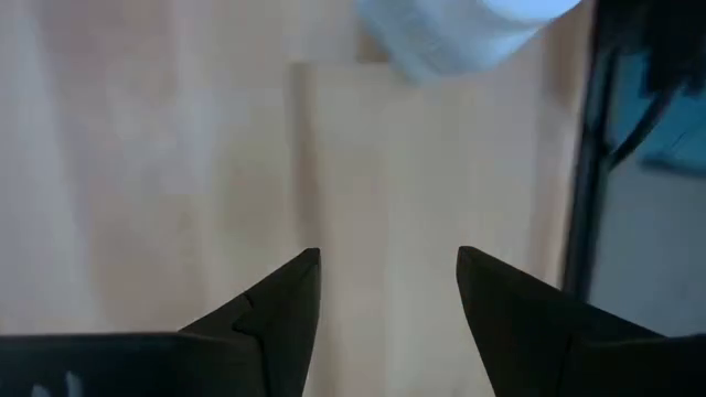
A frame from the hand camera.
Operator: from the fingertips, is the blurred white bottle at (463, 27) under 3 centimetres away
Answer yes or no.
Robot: No.
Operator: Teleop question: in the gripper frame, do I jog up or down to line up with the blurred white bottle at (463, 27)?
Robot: Up.
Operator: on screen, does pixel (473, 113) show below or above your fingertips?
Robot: Above.
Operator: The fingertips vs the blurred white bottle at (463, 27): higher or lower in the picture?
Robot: Lower.
